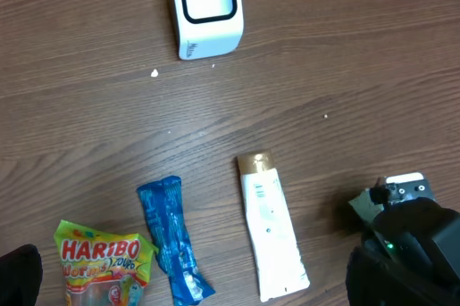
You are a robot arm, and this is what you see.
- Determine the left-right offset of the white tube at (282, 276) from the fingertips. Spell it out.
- right: five inches
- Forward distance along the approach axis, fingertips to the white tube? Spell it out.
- nine inches
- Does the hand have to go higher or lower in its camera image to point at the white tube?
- down
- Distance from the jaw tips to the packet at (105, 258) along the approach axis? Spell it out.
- eight inches
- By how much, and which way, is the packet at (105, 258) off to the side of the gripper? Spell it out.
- left: four inches
